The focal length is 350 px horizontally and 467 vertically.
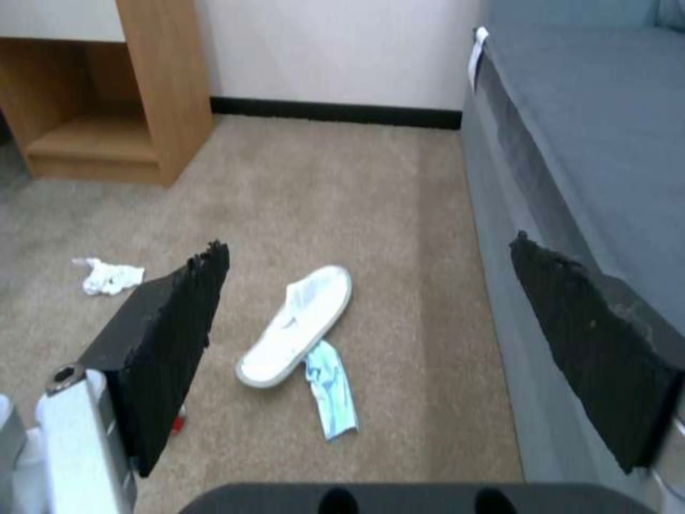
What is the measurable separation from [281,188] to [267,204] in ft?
0.224

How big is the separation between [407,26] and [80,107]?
1034mm

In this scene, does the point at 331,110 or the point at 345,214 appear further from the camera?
the point at 331,110

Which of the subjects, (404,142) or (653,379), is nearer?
(653,379)

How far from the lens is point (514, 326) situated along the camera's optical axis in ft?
1.644

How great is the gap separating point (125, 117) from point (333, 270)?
2.701ft

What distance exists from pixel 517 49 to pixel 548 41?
104 millimetres

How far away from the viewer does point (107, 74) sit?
44.18 inches

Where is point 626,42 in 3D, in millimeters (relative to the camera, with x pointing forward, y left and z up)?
(651, -534, 308)

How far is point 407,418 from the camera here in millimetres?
524

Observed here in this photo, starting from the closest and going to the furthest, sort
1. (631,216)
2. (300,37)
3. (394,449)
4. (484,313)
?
1. (631,216)
2. (394,449)
3. (484,313)
4. (300,37)

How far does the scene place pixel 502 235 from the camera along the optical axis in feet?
1.850

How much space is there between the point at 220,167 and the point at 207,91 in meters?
0.247

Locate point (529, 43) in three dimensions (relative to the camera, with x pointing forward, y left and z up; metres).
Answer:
(0.651, -0.351, 0.306)

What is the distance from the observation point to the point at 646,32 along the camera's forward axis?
69.8 cm

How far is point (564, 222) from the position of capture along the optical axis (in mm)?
344

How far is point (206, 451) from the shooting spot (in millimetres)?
490

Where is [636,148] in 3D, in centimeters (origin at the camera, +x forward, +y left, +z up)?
(35.0, -29.8, 8.5)

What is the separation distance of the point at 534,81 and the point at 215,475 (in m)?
0.614

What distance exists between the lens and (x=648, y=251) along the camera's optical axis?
25.0 cm

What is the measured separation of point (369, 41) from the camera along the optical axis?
3.491 ft

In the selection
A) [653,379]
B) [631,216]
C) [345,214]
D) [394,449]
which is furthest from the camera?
[345,214]

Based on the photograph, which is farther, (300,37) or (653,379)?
(300,37)
